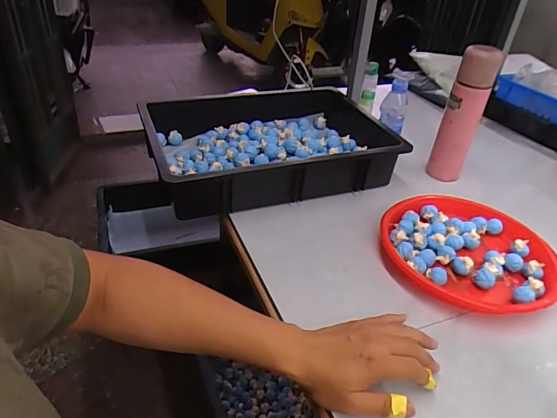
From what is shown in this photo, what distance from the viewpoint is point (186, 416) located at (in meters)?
1.162

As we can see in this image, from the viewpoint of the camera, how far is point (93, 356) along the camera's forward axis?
1268 mm

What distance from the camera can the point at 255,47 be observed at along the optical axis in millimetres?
2783

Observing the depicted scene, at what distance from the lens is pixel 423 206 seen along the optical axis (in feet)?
2.356

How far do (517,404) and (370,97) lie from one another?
29.32 inches

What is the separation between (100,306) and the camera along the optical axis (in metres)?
0.430

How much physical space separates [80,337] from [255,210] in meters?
0.923

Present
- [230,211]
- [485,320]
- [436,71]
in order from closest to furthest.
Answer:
1. [485,320]
2. [230,211]
3. [436,71]

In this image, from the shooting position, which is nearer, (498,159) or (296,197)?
(296,197)

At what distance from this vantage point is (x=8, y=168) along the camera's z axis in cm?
182.9

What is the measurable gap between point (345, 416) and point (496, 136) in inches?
32.77

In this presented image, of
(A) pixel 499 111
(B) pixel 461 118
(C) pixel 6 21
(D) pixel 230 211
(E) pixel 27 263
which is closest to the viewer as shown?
(E) pixel 27 263

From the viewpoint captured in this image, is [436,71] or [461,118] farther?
[436,71]

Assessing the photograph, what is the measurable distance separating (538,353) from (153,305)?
46.7 cm

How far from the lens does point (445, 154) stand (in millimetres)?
818

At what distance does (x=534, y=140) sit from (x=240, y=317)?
0.896 metres

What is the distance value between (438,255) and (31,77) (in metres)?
1.653

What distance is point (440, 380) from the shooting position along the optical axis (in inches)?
19.08

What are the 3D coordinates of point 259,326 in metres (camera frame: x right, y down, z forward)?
(-0.021, 0.128, 0.461)

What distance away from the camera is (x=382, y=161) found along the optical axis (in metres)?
0.741

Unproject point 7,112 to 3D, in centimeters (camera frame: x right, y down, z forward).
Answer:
(-102.4, -36.5, 157.1)

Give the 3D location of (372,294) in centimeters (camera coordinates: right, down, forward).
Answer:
(13.2, 11.9, 59.4)
